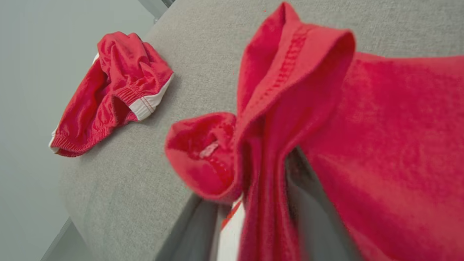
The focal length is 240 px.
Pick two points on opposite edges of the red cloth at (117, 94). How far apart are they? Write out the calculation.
True size ≈ 14.6 cm
Opposite edges: (91, 147), (144, 42)
Size in the image = √((144 - 91)² + (147 - 42)²) = 118 px
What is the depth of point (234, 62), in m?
0.232
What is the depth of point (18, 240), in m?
0.723
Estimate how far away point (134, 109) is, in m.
0.239
